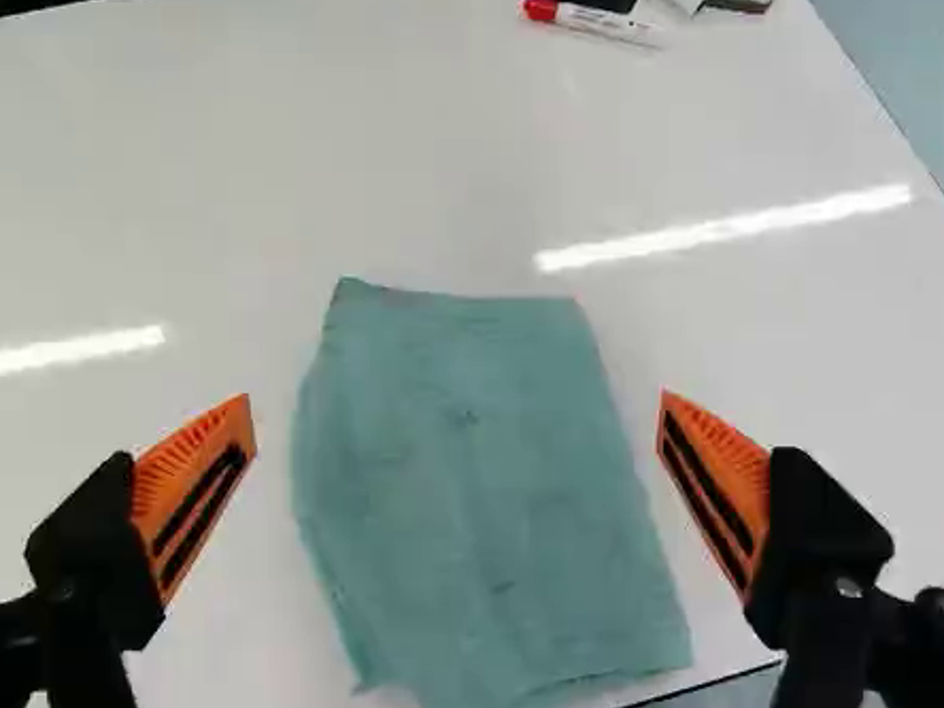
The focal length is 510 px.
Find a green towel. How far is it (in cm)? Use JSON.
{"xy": [468, 498], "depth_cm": 26.6}
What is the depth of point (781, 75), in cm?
40.6
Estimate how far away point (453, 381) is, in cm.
28.9
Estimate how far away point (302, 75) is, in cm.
41.3
